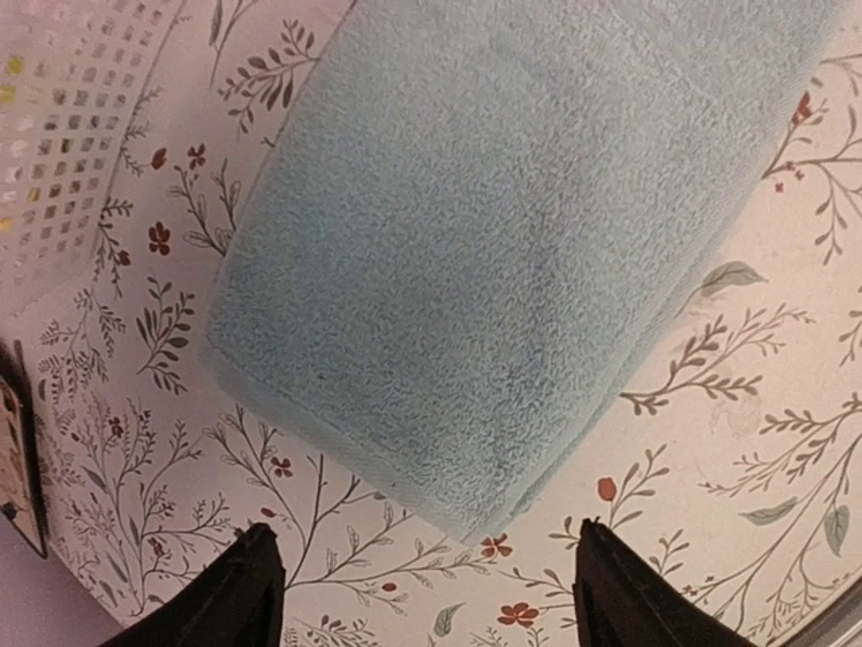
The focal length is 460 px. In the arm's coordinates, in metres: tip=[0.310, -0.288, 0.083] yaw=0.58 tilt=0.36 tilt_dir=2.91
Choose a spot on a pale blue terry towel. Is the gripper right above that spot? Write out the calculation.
Pale blue terry towel: pixel (501, 181)
Where the gripper would land: (480, 421)
Offset right in the image ≈ 0.006 m
Offset up in the image ≈ 0.086 m
Image right, in the arm's axes = (cos(yaw), sin(yaw)) = (cos(0.58), sin(0.58)) = (0.836, 0.548)
Image up, in the arm's axes = (-sin(yaw), cos(yaw)) = (-0.548, 0.836)
Move = offset right * image right + offset up * image up = 0.006 * (0.836, 0.548) + 0.086 * (-0.548, 0.836) = (-0.042, 0.075) m
New position = tip + move = (0.310, -0.288) + (-0.042, 0.075) = (0.268, -0.213) m
Distance to move = sqrt((-0.042)^2 + 0.075^2) = 0.086 m
Lined up (within 0.02 m)? 0.086 >= 0.02, so no
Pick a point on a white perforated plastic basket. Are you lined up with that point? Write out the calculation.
White perforated plastic basket: pixel (76, 57)
Where the gripper would land: (480, 421)
Offset right in the image ≈ -0.144 m
Offset up in the image ≈ 0.146 m
Image right, in the arm's axes = (cos(yaw), sin(yaw)) = (cos(0.58), sin(0.58)) = (0.836, 0.548)
Image up, in the arm's axes = (-sin(yaw), cos(yaw)) = (-0.548, 0.836)
Move = offset right * image right + offset up * image up = -0.144 * (0.836, 0.548) + 0.146 * (-0.548, 0.836) = (-0.200, 0.043) m
New position = tip + move = (0.310, -0.288) + (-0.200, 0.043) = (0.110, -0.245) m
Distance to move = sqrt((-0.200)^2 + 0.043^2) = 0.205 m
Lined up (within 0.02 m)? 0.205 >= 0.02, so no
